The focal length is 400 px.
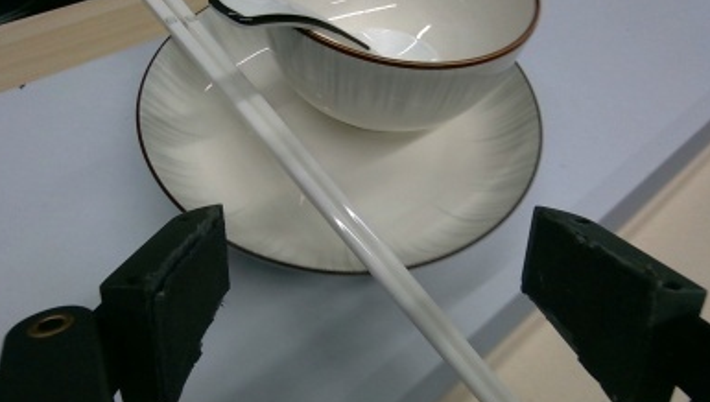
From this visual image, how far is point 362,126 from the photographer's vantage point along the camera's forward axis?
0.552 ft

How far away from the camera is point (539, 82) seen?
0.807 feet

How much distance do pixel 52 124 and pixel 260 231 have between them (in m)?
0.13

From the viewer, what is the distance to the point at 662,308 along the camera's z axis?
0.216ft

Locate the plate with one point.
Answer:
[342, 179]

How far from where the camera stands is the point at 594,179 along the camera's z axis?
20.9cm

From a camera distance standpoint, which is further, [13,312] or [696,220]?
[696,220]

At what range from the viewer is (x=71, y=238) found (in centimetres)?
16.2

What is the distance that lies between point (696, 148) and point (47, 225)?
0.33 metres

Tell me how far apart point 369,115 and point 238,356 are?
0.10 meters

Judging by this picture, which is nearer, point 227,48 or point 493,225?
point 493,225

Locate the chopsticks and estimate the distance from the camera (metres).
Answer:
[319, 198], 0.148 metres

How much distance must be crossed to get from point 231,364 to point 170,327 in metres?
0.09

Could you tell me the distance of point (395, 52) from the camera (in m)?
0.20

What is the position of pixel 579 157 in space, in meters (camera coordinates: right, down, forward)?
(0.119, -0.023, 0.216)

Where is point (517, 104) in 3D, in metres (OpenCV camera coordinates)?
(0.078, -0.046, 0.194)

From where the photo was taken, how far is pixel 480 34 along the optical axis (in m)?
0.18

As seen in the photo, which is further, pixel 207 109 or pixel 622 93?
pixel 622 93

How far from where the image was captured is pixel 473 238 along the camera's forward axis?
147 mm
